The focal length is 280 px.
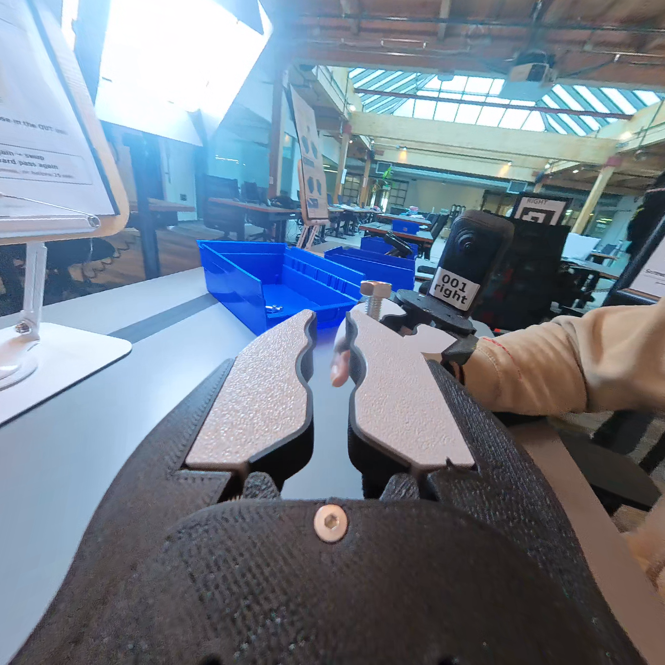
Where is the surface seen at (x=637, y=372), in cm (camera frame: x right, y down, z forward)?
(33.3, 4.4, 30.5)

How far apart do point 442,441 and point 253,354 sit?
64 millimetres

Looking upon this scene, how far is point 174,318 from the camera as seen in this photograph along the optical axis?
46.8 cm

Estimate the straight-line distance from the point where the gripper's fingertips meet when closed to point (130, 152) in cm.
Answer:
69.1

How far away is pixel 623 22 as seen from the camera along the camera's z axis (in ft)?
10.616

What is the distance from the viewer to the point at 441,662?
3.9 centimetres

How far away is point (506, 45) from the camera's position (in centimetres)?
367.5

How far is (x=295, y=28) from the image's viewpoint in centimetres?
408.3

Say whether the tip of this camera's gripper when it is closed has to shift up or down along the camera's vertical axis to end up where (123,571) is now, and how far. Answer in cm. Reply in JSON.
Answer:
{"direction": "down", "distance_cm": 4.8}

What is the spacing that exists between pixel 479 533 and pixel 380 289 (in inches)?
4.60

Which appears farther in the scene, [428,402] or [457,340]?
[457,340]

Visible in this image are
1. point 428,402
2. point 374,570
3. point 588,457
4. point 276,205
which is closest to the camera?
point 374,570

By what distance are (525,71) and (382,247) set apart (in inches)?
161.94

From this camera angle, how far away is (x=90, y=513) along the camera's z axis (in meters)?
0.193

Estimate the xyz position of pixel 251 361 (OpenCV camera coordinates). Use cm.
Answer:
(-2.7, 1.0, 9.4)

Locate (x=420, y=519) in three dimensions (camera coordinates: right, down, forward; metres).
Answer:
(0.016, 0.034, 0.050)

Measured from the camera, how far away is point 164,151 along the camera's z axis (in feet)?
14.977

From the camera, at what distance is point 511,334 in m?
0.380

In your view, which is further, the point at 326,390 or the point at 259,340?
the point at 326,390

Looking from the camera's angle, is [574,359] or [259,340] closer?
[259,340]

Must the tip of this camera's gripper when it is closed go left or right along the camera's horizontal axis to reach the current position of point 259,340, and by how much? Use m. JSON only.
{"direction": "left", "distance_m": 0.027}

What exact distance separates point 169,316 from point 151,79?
424 mm

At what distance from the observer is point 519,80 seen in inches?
140.51

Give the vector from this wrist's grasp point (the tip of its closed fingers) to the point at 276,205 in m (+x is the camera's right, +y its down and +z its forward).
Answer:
(-0.763, -1.719, 3.663)

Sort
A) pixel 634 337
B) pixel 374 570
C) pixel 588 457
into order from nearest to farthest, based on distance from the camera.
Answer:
pixel 374 570 → pixel 634 337 → pixel 588 457

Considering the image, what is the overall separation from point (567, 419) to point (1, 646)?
2.192 meters

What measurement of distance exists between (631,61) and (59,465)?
616.0 cm
